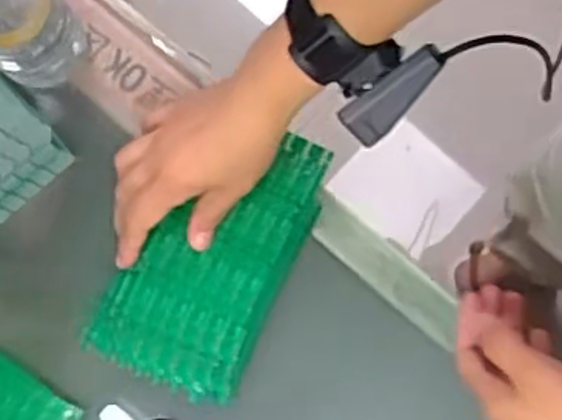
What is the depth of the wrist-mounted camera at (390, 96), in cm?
53.0
